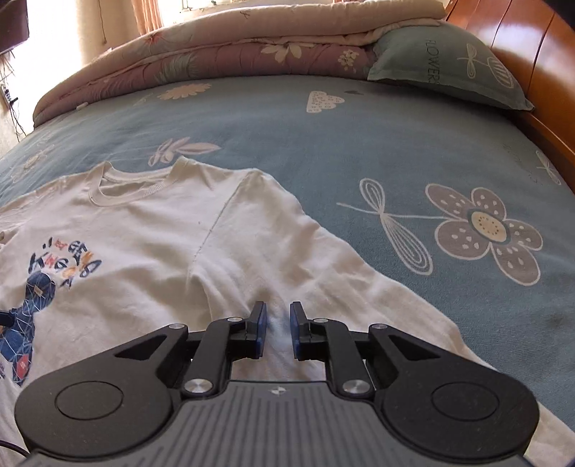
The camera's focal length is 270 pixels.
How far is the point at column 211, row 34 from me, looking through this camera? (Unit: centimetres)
Relative to the camera, the point at column 211, row 34 sits at a depth of 59.7 cm.

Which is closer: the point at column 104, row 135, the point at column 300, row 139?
Of the point at column 104, row 135 and the point at column 300, row 139, nearest the camera position is the point at column 300, row 139.

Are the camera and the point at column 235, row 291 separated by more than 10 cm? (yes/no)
Yes.

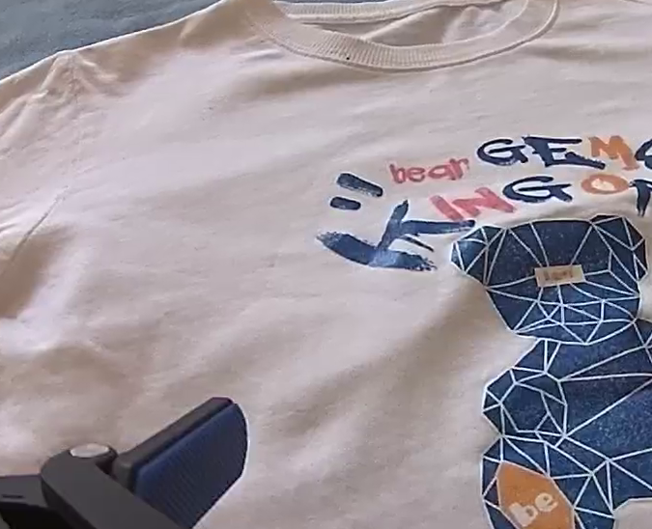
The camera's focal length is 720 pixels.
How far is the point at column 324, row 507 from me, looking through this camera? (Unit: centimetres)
Relative to the camera, the point at column 324, row 507 sits at a depth of 18.2 cm.

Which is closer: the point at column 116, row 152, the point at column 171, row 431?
Of the point at column 116, row 152 and the point at column 171, row 431, nearest the camera position is the point at column 171, row 431.

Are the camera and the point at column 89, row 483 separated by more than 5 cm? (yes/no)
Yes.

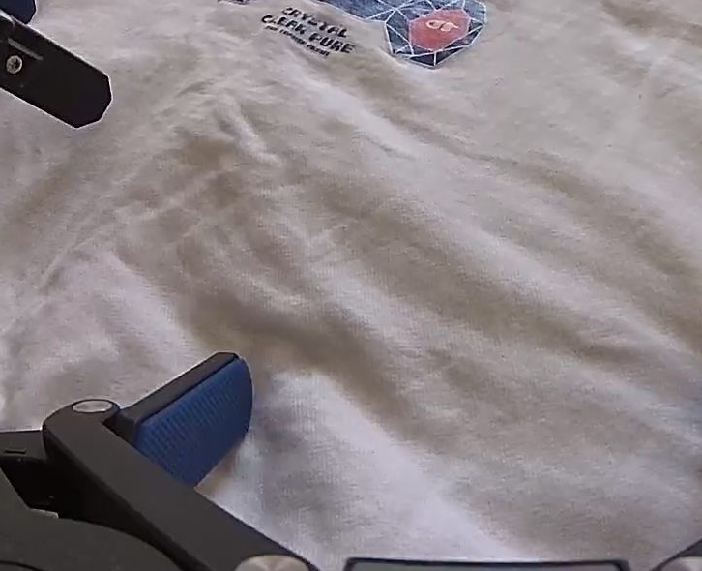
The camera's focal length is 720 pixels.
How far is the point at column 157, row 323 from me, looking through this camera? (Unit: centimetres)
Relative to the camera, the point at column 157, row 323 sits at a depth of 17.1 cm.

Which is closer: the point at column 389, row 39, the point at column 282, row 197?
Of the point at column 389, row 39 and the point at column 282, row 197, nearest the camera position is the point at column 282, row 197.

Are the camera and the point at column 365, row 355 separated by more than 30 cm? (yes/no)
No.

